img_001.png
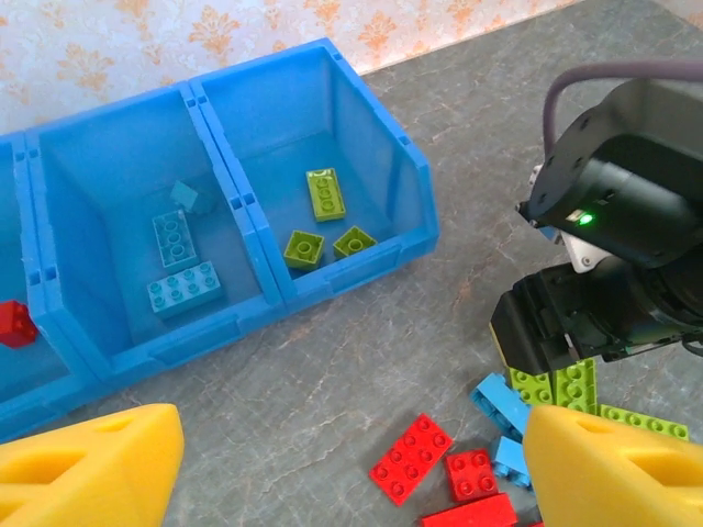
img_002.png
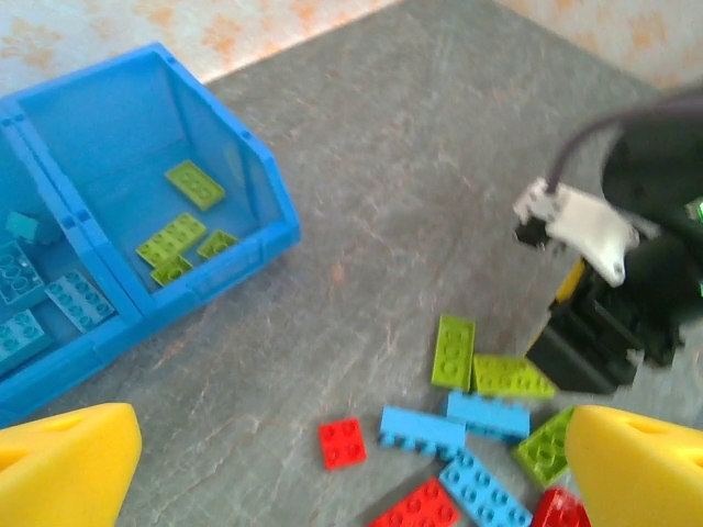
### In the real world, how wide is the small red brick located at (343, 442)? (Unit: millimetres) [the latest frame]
approx. 33 millimetres

